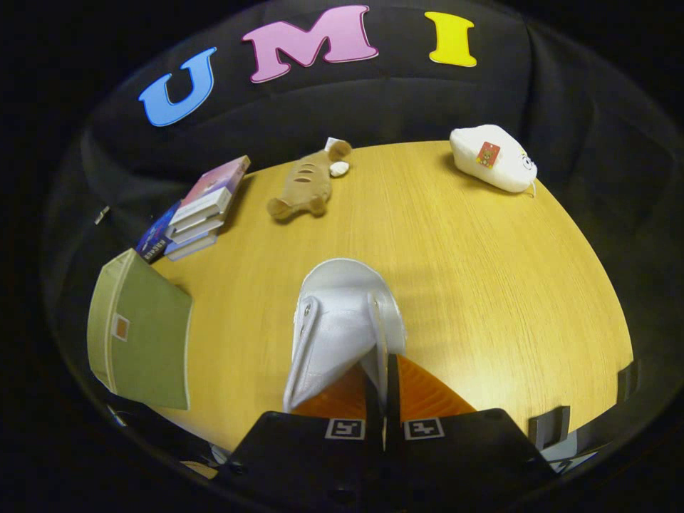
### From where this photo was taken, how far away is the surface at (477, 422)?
~0.050 m

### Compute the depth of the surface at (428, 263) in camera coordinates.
~0.319 m

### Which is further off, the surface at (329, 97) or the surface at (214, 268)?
the surface at (329, 97)

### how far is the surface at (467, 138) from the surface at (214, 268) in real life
~0.574 m

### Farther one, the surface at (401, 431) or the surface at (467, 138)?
the surface at (467, 138)

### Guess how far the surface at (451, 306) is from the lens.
~0.268 m

